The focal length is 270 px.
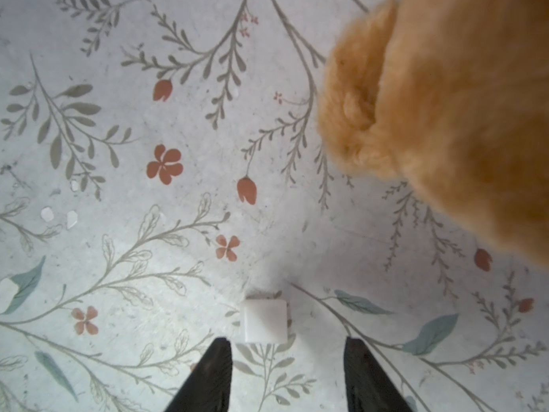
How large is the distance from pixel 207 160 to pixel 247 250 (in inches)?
1.68

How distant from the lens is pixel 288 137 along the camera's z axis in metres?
0.12

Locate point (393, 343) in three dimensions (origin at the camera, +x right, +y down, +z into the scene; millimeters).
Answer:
(56, 60, 121)

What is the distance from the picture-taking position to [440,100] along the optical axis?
6.3 cm

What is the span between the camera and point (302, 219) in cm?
12.2

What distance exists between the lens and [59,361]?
13.4 centimetres

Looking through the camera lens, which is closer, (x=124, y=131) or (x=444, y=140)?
(x=444, y=140)

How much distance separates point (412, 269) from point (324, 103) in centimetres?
8.0

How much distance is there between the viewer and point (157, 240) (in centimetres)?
12.7

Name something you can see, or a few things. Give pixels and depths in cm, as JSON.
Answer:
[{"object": "small white square cover", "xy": [265, 320], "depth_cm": 12.4}]

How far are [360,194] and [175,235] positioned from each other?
0.09 m

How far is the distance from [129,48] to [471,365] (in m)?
0.21

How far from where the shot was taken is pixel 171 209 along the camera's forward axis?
4.96 inches

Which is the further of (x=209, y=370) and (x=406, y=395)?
(x=406, y=395)

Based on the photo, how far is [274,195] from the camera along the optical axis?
122 millimetres

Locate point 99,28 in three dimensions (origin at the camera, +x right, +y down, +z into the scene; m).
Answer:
(-0.079, -0.075, 0.124)

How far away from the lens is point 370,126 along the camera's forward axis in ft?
0.30

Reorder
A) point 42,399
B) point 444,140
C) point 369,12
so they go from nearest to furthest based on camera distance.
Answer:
point 444,140 → point 369,12 → point 42,399
